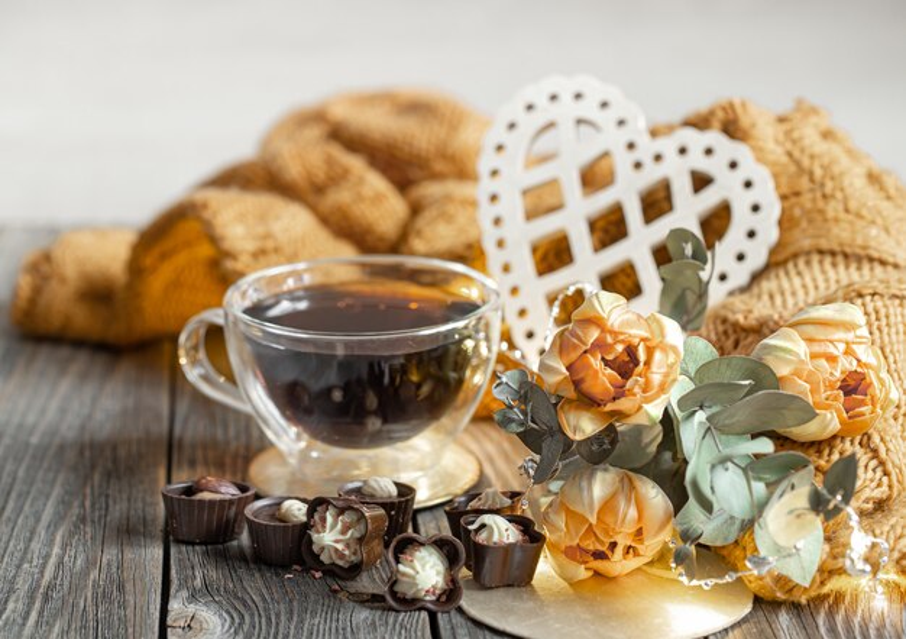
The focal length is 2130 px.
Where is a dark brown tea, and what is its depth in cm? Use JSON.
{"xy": [363, 365], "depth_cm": 80.1}
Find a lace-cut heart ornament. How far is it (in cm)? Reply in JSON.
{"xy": [608, 202], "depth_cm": 89.4}
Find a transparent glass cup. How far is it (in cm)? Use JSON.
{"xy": [333, 377], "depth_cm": 80.3}
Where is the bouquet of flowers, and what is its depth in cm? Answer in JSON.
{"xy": [693, 432], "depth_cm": 72.2}
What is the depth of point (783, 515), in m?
0.70
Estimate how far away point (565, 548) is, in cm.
73.6
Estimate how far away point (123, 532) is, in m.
0.79
